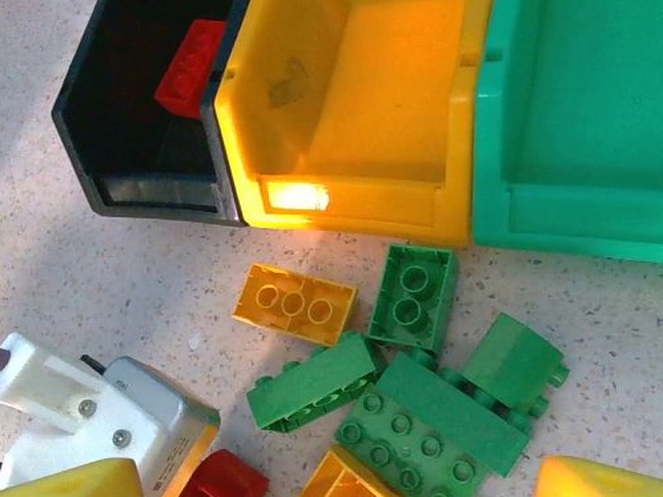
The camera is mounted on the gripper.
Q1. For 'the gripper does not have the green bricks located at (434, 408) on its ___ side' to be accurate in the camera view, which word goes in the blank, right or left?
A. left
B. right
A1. A

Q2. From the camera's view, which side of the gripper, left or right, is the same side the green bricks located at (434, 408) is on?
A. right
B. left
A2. A

